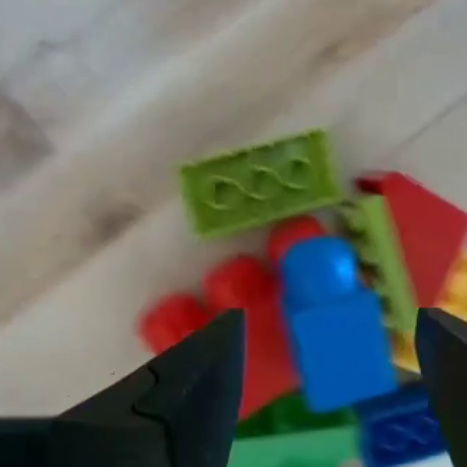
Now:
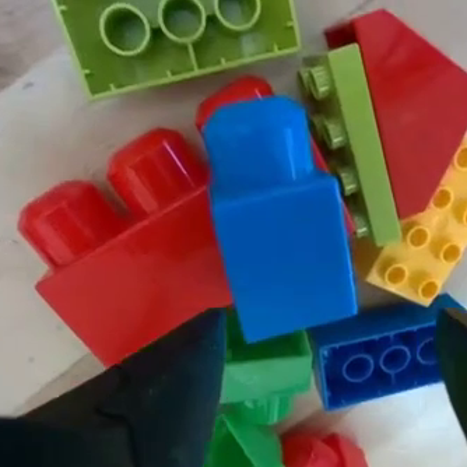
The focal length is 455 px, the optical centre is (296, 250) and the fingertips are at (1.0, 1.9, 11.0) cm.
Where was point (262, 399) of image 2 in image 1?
[317, 464]
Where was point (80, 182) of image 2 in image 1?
[182, 296]
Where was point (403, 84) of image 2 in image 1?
[416, 222]
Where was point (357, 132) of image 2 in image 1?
[385, 256]
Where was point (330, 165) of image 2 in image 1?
[368, 280]
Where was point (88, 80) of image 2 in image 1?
[194, 225]
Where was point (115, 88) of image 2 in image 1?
[212, 230]
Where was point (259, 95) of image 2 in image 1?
[313, 231]
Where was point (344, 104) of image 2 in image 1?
[375, 237]
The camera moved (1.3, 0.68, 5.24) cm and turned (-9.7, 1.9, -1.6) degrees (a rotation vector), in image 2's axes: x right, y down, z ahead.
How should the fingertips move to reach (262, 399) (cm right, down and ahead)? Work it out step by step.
In image 1: (317, 464)
Lens distortion: small
Corrected for the turn = (317, 464) rotated by (9.7, -1.9, 1.6) degrees = (296, 376)
Shift in x = 296 - 262 = 34 px
Pixels from centre = 296 - 296 = 0 px
Depth = (focal length × move right - pixels from centre × move ahead) / shift = (455 × 1.3 - 0 × 5.24) / 34 = (591.5 - 0) / 34 = 591.5 / 34 = 17.4 cm
Right of the camera = (x - centre x) × depth / focal length = (262 - 296) × 17.4 / 455 = -1.3 cm
Down from the camera = (y - centre y) × depth / focal length = (399 - 250) × 17.4 / 455 = 5.7 cm
Offset = (right, down, depth) - fingertips = (-1.3, 5.7, 17.4) - (1.0, 1.9, 11.0) = (-2.3, 3.8, 6.4) cm
Is that point where the fingertips would close? no
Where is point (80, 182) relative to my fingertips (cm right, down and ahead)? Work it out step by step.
In image 1: (182, 296)
Lens distortion: small
Corrected for the turn = (182, 296) rotated by (9.7, -1.9, 1.6) degrees = (166, 215)
Shift in x = 166 - 80 = 86 px
Pixels from centre = 166 - 296 = -130 px
Depth = (focal length × move right - pixels from centre × move ahead) / shift = (455 × 1.3 - (-130) × 5.24) / 86 = (591.5 - (-681.2)) / 86 = 1272.7 / 86 = 14.8 cm
Right of the camera = (x - centre x) × depth / focal length = (80 - 296) × 14.8 / 455 = -7.0 cm
Down from the camera = (y - centre y) × depth / focal length = (182 - 250) × 14.8 / 455 = -2.2 cm
Offset = (right, down, depth) - fingertips = (-7.0, -2.2, 14.8) - (1.0, 1.9, 11.0) = (-8.0, -4.1, 3.8) cm
Is that point where the fingertips would close? no
